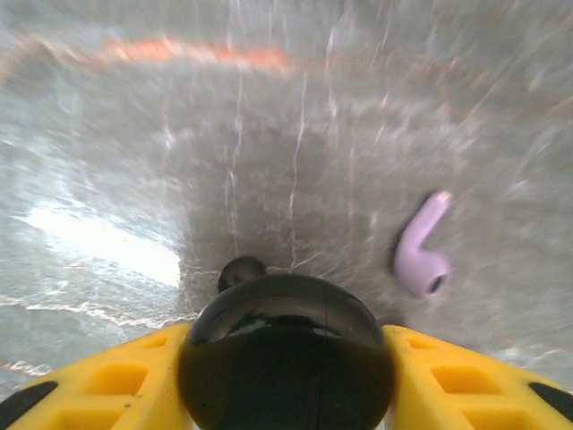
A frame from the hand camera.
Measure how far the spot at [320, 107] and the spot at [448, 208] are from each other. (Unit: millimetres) About 52 mm.
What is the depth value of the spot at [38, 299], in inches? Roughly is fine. About 4 in.
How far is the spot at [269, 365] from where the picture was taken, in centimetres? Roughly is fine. About 7 cm.
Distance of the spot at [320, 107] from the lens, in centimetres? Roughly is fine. About 10 cm.
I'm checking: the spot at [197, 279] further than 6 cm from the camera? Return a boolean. True
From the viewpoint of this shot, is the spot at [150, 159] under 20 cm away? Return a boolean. True
